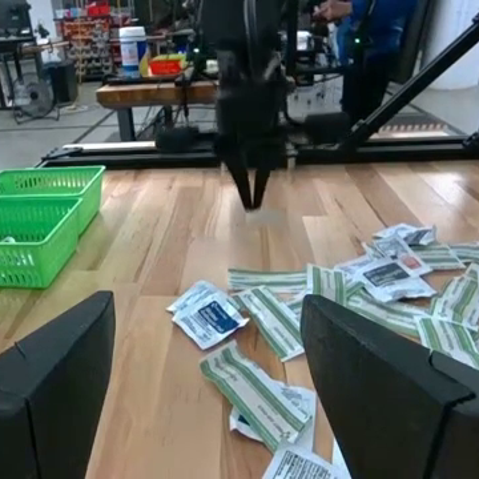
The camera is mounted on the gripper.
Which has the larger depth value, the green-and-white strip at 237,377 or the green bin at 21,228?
the green bin
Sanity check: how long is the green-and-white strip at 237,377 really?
about 8.5 cm
